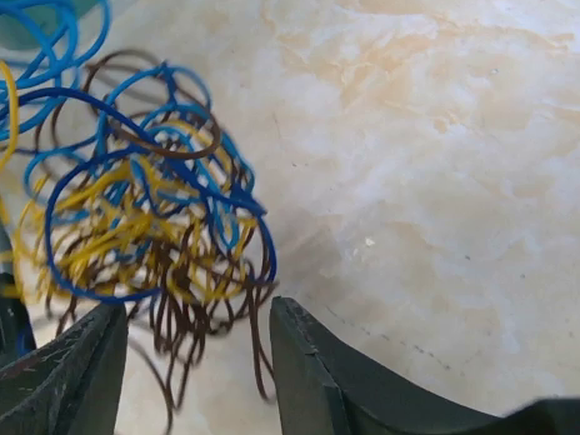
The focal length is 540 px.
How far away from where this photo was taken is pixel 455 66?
0.768ft

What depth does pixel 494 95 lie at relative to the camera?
0.223 metres

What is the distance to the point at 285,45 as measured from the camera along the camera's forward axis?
0.903 feet

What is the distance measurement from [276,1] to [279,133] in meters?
0.082

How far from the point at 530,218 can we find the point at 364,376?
132mm

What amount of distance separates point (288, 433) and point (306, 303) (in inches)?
3.84

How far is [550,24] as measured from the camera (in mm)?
226

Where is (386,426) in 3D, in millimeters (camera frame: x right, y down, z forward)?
(11, 24, 64)

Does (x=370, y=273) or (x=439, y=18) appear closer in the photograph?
(x=370, y=273)

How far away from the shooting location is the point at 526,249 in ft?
0.644

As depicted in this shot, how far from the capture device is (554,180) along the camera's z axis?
20.2cm

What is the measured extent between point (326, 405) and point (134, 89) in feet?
0.864

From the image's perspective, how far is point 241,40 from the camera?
28.9 cm

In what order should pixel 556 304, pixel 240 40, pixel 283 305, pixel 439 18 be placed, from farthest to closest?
pixel 240 40, pixel 439 18, pixel 556 304, pixel 283 305

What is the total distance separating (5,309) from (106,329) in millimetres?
201

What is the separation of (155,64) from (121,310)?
210 mm

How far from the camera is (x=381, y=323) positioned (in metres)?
0.204

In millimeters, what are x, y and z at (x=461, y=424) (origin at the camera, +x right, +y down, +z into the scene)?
(20, 24, 66)

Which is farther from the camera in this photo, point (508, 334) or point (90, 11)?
point (90, 11)

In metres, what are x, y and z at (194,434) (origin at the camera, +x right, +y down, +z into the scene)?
(-0.039, 0.088, 0.213)

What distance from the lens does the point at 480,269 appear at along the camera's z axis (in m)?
0.199

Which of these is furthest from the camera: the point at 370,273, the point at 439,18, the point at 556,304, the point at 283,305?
the point at 439,18

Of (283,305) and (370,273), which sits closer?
(283,305)
